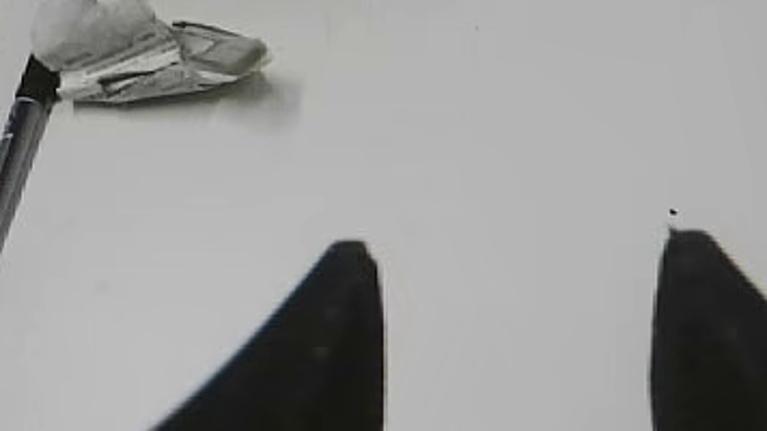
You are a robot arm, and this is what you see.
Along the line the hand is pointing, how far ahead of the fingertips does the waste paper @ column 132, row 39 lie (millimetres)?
about 280 mm
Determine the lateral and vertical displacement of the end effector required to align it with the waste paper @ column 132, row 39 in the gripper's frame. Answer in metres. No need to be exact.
0.14 m left, then 0.07 m down
